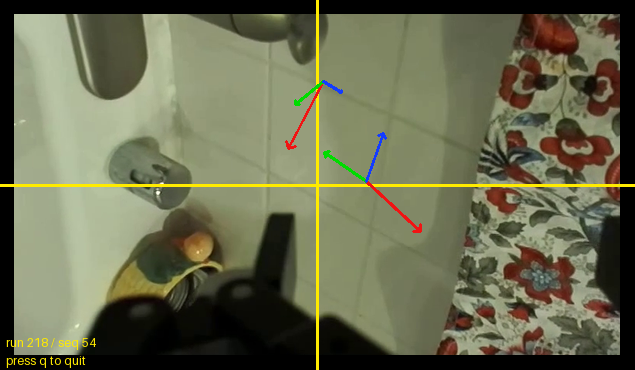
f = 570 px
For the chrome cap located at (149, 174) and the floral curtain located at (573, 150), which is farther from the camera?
the chrome cap

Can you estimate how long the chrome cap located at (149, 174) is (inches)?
around 3.0 inches

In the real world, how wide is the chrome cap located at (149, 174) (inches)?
around 1.6 inches

